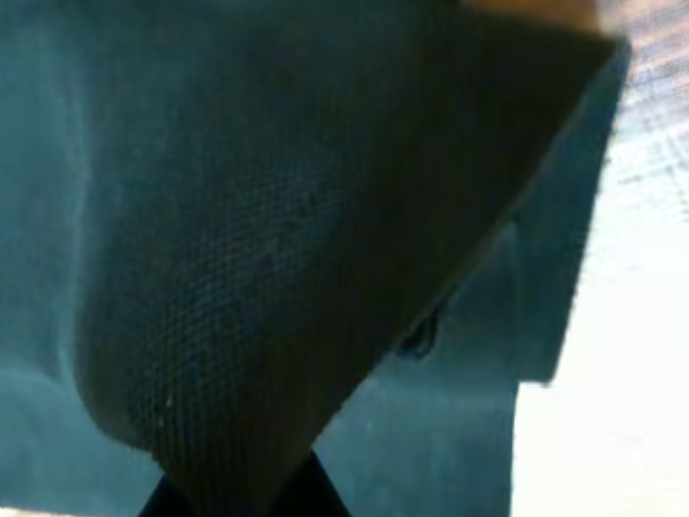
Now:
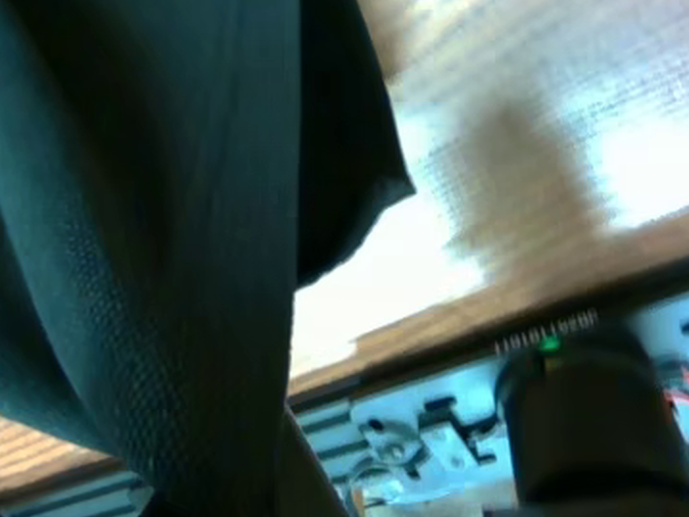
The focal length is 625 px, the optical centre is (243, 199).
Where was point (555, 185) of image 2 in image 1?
out of view
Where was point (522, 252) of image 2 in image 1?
out of view
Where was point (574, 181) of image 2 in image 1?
out of view
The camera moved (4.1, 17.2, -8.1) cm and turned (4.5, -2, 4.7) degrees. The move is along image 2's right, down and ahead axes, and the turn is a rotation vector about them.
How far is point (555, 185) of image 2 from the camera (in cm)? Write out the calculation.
Match in image 1: out of view, so can't triangulate
Estimated depth ≈ 25.9 cm
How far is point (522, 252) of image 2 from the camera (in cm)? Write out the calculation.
Match in image 1: out of view, so can't triangulate
Estimated depth ≈ 27.7 cm
